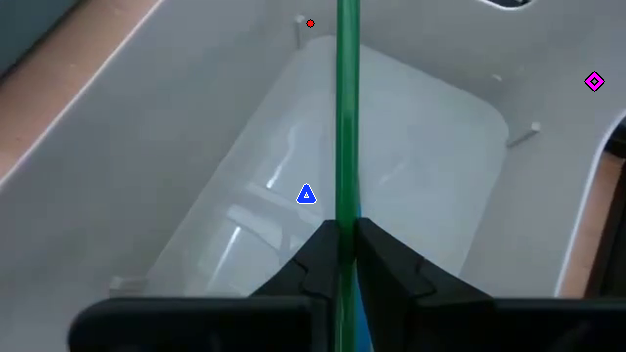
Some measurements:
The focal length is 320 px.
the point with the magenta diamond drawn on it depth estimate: 11 centimetres
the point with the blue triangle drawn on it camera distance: 16 centimetres
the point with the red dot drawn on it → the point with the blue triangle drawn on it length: 9 centimetres
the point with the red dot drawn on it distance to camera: 17 centimetres
